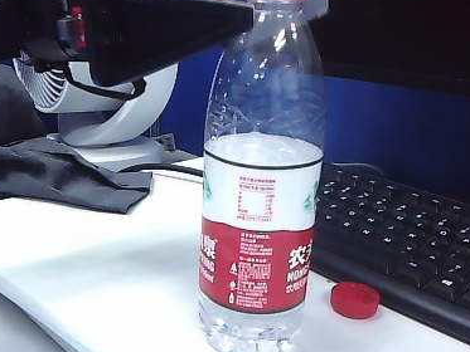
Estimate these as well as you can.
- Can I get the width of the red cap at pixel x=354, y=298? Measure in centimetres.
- It's about 3cm across.
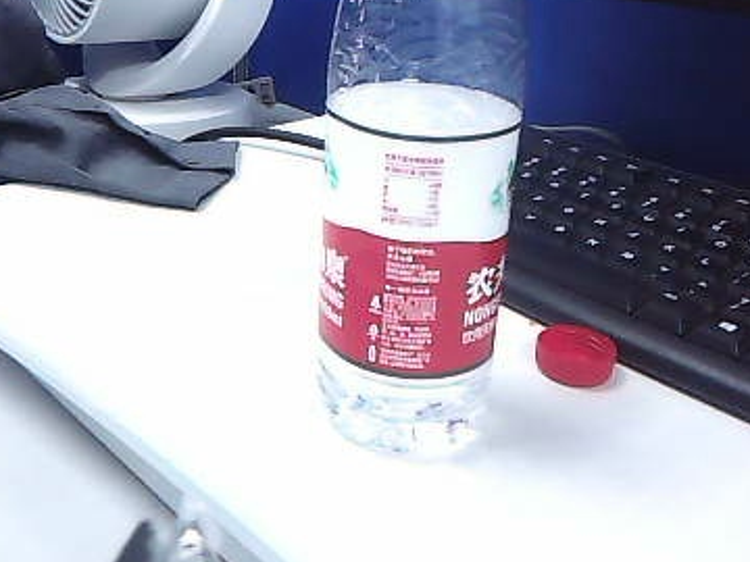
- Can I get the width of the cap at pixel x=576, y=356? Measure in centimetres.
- It's about 3cm across.
